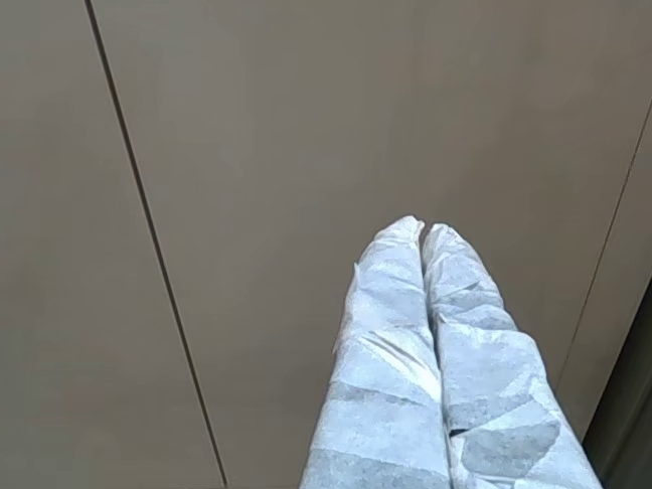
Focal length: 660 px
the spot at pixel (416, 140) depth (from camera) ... 57.7 cm
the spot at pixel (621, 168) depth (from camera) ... 60.4 cm
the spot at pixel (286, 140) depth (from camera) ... 57.2 cm
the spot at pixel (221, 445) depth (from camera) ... 88.4 cm
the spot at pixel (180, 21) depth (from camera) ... 50.2 cm
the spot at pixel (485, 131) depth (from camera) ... 57.3 cm
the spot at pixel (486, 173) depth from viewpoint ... 60.2 cm
